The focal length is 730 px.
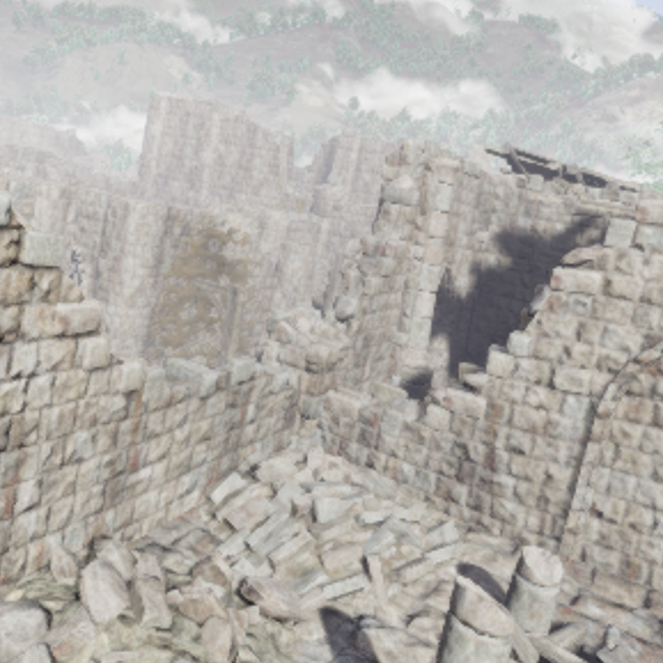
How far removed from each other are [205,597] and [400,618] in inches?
123

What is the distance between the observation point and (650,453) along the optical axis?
12622 mm

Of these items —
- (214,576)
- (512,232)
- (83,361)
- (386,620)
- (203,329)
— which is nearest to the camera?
(83,361)

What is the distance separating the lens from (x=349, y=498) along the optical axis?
1208 centimetres

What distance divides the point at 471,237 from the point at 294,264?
1034 cm

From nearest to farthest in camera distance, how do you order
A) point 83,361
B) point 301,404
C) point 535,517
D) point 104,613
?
1. point 104,613
2. point 83,361
3. point 535,517
4. point 301,404

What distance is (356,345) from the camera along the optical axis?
16.5m

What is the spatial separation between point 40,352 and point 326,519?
5.35 metres

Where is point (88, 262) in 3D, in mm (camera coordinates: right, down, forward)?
(-8145, -2358, 23632)

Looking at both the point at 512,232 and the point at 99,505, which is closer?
the point at 99,505

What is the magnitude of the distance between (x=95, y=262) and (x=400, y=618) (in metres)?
16.8

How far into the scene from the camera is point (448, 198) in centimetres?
1803

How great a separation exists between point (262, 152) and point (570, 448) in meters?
34.5

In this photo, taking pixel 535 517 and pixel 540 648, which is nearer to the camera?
pixel 540 648

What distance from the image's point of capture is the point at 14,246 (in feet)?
24.0

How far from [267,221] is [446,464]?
988 inches

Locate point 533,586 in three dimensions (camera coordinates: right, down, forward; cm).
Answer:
(252, 317, 1024)

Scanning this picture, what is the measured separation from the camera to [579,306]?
41.6 feet

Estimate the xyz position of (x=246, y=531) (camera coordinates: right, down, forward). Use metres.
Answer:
(-1.31, 2.85, 11.18)

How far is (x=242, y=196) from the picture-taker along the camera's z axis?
4484cm

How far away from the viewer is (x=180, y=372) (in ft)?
37.5

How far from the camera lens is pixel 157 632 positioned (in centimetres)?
795

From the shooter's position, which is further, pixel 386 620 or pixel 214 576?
pixel 386 620
